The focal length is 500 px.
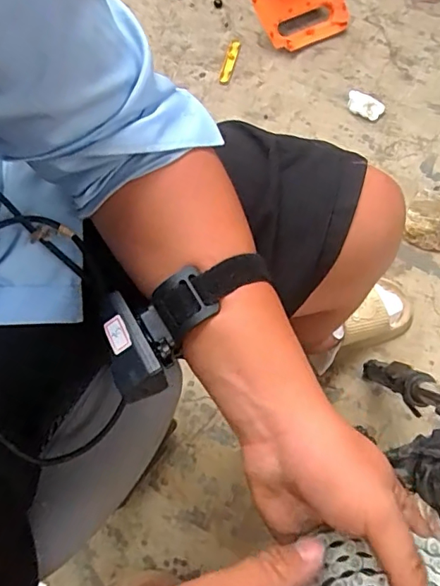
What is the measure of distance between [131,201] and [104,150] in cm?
3.9

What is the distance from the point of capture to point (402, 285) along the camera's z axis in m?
0.90

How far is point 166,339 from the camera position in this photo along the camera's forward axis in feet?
1.09

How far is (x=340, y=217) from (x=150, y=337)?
169 millimetres

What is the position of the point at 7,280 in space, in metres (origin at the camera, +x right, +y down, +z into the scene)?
(-0.156, -0.011, 0.384)

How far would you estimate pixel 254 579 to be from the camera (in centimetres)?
27.0

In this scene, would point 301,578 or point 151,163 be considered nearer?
point 301,578

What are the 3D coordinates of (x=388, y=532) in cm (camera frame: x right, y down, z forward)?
(8.9, 12.4, 26.9)

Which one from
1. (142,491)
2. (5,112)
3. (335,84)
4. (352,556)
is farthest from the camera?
(335,84)

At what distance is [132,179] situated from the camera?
0.33 metres

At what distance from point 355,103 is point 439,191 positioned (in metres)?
0.27

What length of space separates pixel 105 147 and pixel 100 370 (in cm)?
22.9

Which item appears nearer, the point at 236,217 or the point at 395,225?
the point at 236,217

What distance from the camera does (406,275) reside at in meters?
0.90

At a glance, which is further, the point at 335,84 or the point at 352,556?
the point at 335,84

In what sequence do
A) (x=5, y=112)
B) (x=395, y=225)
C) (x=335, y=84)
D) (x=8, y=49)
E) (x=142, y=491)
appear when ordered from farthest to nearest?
(x=335, y=84) > (x=142, y=491) > (x=395, y=225) > (x=5, y=112) > (x=8, y=49)

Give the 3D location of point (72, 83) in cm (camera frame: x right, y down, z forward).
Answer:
(-8.0, -11.5, 26.6)

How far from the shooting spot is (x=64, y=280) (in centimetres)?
39.2

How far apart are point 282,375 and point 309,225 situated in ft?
0.43

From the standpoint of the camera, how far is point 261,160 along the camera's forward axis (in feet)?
1.27

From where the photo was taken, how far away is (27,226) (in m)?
0.38

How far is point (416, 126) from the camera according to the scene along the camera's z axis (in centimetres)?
102.8

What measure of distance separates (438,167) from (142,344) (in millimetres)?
885
